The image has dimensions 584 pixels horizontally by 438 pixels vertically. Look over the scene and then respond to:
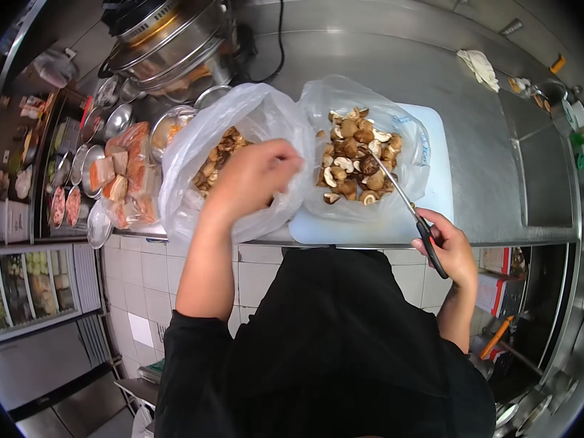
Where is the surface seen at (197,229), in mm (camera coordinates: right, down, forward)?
(-119, 13, 265)

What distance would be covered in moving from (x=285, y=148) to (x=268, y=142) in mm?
24

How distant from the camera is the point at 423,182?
36.5 cm

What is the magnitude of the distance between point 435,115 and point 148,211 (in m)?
0.785

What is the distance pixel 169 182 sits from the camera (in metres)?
0.303

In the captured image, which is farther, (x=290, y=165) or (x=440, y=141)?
(x=440, y=141)

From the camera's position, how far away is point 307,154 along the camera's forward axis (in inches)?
13.83

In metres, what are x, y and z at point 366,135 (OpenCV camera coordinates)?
(0.147, -0.164, 0.403)

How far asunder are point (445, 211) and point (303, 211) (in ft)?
1.126

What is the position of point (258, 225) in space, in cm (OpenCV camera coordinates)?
(-5.9, 1.2, 39.6)

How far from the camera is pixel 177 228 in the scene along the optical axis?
0.387 meters

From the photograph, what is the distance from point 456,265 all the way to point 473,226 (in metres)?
0.314

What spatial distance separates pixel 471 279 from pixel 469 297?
33 mm

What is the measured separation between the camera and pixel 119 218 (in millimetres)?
465

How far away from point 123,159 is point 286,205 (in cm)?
46.4

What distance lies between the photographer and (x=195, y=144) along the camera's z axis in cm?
29.0

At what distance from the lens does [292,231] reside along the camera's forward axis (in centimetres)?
47.5

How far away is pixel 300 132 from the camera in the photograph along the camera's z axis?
34.5 cm

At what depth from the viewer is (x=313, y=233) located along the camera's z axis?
0.462 meters
